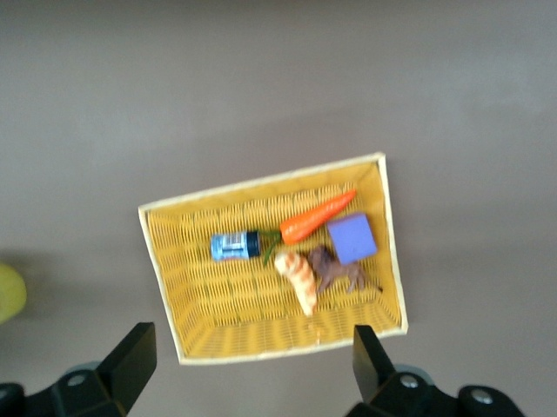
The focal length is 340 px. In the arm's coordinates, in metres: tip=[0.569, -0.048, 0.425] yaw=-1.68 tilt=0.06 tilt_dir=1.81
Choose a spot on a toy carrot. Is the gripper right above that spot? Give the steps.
Toy carrot: at (297, 228)
Where the gripper would land: (285, 211)
Offset right in the image ~ 0.020 m
Offset up in the image ~ -0.024 m
Image right, in the arm's axes = (cos(yaw), sin(yaw)) = (cos(-1.68), sin(-1.68)) = (-0.109, -0.994)
Image up, in the arm's axes = (-sin(yaw), cos(yaw)) = (0.994, -0.109)
Move = offset right * image right + offset up * image up = 0.020 * (-0.109, -0.994) + (-0.024) * (0.994, -0.109) = (-0.026, -0.017) m
Goal = tip + move = (0.569, -0.048) + (-0.026, -0.017) = (0.543, -0.065) m
Distance to move = sqrt((-0.026)**2 + (-0.017)**2) = 0.031 m
Lined up (within 0.02 m)? 0.031 >= 0.02, so no
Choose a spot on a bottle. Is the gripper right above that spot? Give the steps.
Bottle: at (242, 245)
Where the gripper would land: (285, 211)
Offset right in the image ~ -0.068 m
Offset up in the image ~ -0.049 m
Image right, in the arm's axes = (cos(yaw), sin(yaw)) = (cos(-1.68), sin(-1.68)) = (-0.109, -0.994)
Image up, in the arm's axes = (-sin(yaw), cos(yaw)) = (0.994, -0.109)
Move = offset right * image right + offset up * image up = -0.068 * (-0.109, -0.994) + (-0.049) * (0.994, -0.109) = (-0.041, 0.073) m
Goal = tip + move = (0.569, -0.048) + (-0.041, 0.073) = (0.528, 0.025) m
Distance to move = sqrt((-0.041)**2 + 0.073**2) = 0.084 m
Lined up (within 0.02 m)? 0.084 >= 0.02, so no
